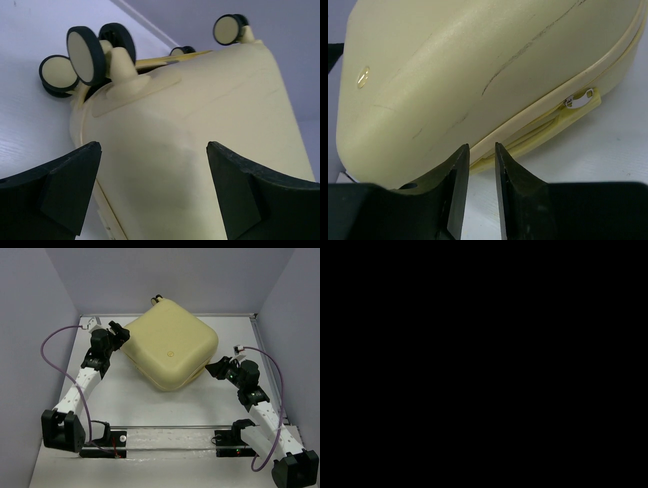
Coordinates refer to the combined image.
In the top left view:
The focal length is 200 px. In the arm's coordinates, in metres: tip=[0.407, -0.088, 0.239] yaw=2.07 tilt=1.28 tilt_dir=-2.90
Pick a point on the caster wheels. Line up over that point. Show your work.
Caster wheels: pixel (84, 53)
Going straight down, the gripper lands at: (134, 148)
Offset right in the image: about -0.049 m
Offset up in the image: about 0.081 m
Image right, in the arm's axes = (cos(yaw), sin(yaw)) = (cos(2.07), sin(2.07)) = (-0.479, 0.878)
Image up, in the arm's axes = (-sin(yaw), cos(yaw)) = (-0.878, -0.479)
Move = offset right * image right + offset up * image up = -0.049 * (-0.479, 0.878) + 0.081 * (-0.878, -0.479) = (-0.048, -0.082) m
New position = tip + move = (0.407, -0.088) + (-0.048, -0.082) = (0.359, -0.170) m
Distance to move = sqrt((-0.048)^2 + (-0.082)^2) = 0.095 m
Lined up before moving (within 0.02 m)? 0.095 >= 0.02, so no
